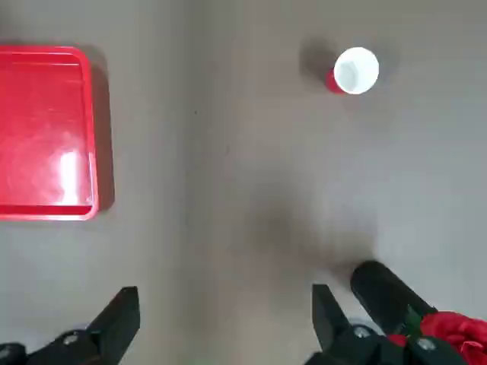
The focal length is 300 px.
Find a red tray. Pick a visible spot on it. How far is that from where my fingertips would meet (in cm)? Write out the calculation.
Where the fingertips would meet: pixel (228, 286), depth ~ 15.6 cm
Red tray: pixel (48, 163), depth ~ 59.9 cm
Ahead = object depth - fingertip depth = 59.9 - 15.6 = 44.3 cm
Right of the fingertips ~ -39.3 cm
Down from the fingertips ~ -9.6 cm
Total distance = sqrt(ahead**2 + right**2 + down**2) = sqrt(44.3**2 + (-39.3)**2 + (-9.6)**2) = 60.0 cm
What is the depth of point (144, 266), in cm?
63.9
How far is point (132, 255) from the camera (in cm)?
63.4
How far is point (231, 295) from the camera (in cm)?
65.2
